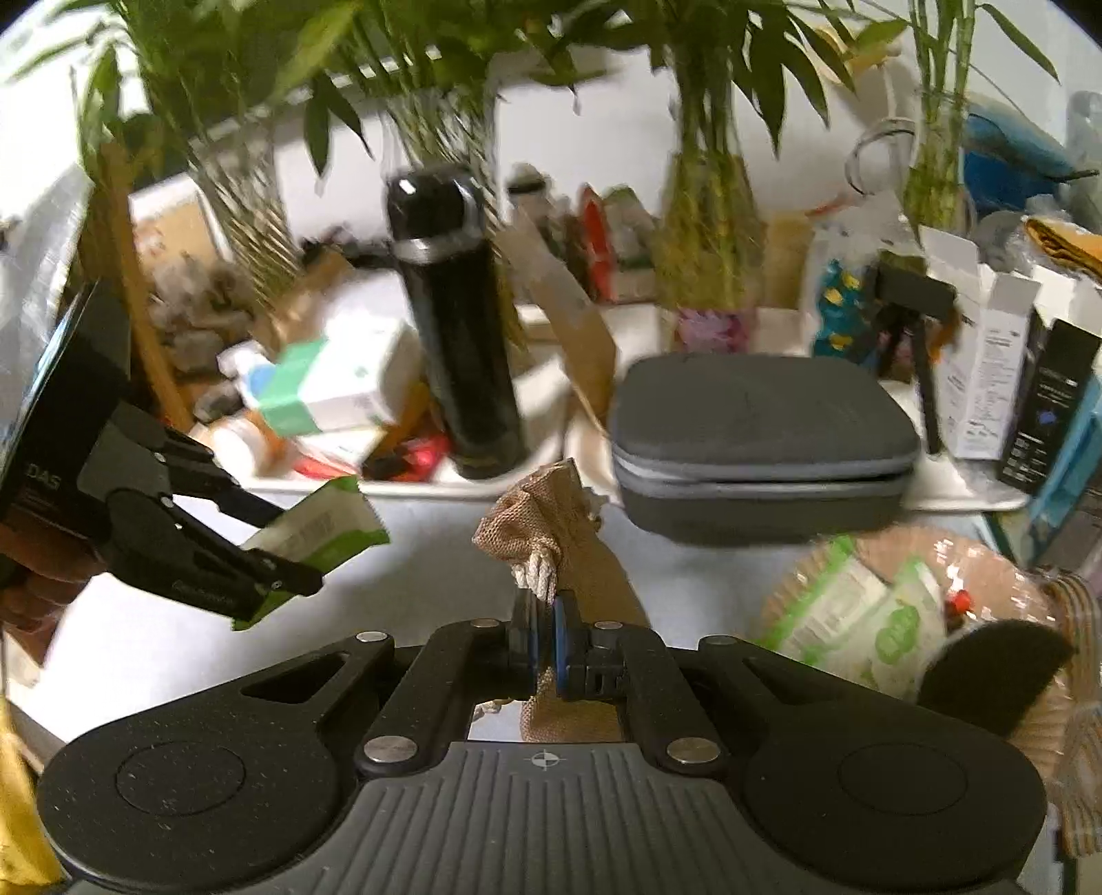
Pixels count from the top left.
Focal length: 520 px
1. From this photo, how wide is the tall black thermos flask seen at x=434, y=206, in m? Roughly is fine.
0.06
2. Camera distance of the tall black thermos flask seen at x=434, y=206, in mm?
264
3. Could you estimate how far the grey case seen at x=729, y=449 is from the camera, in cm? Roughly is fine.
29
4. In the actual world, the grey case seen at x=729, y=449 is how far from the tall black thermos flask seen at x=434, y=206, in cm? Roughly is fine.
22
